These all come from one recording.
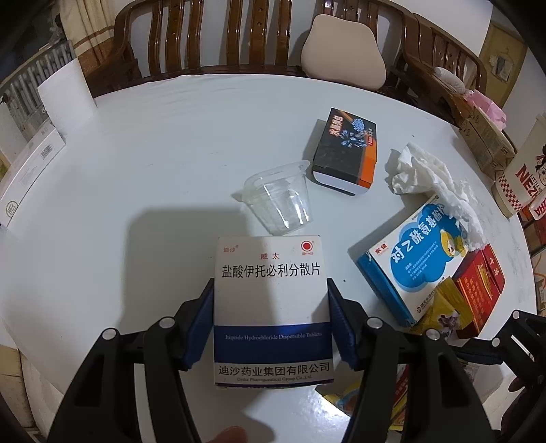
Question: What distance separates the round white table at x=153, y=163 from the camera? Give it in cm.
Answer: About 17.2 centimetres

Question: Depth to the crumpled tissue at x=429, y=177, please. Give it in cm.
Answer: About 13.5 centimetres

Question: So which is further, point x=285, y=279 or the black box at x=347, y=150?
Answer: The black box at x=347, y=150

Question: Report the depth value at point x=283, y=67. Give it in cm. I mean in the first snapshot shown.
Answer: About 83.2 centimetres

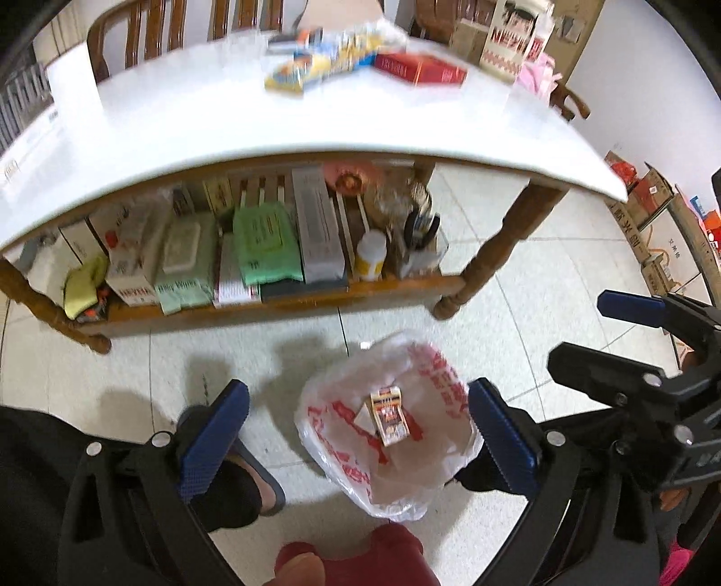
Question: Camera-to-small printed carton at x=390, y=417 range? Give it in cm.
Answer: About 51.8 centimetres

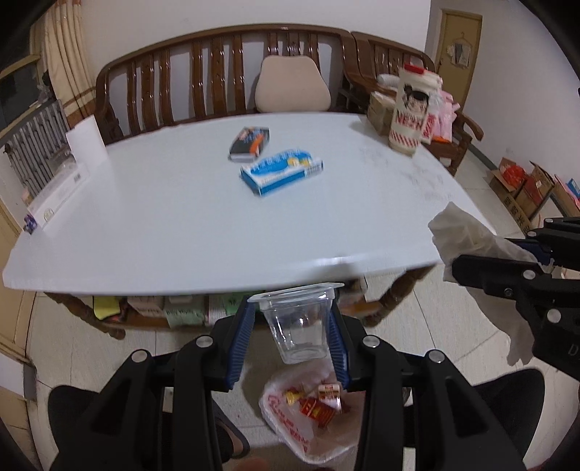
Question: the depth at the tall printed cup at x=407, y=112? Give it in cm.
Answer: About 32.2 centimetres

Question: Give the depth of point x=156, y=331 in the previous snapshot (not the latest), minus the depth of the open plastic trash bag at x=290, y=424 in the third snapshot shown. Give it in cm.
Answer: 16.6 centimetres

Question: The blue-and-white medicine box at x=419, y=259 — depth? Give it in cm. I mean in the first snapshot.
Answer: About 11.6 centimetres

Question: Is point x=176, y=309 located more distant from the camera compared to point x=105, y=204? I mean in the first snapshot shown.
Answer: No

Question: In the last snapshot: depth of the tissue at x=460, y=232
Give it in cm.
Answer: About 9.1 centimetres

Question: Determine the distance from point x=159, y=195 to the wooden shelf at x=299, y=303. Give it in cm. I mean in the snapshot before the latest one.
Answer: About 35.5 centimetres

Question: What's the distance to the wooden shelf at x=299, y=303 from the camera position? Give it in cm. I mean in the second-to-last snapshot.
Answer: About 46.3 centimetres

